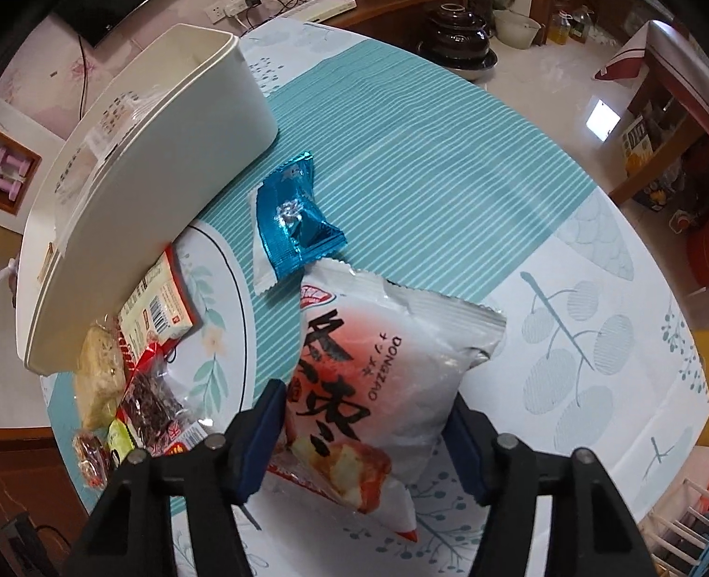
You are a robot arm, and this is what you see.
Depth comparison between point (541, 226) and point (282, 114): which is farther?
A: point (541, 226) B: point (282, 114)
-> B
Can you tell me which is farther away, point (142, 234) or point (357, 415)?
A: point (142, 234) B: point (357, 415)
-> A
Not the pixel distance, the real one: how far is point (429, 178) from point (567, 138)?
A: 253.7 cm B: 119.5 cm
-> B
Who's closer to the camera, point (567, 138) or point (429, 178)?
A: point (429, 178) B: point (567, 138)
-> A
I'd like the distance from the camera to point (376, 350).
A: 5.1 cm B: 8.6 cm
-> B
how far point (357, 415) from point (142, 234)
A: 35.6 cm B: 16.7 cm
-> B
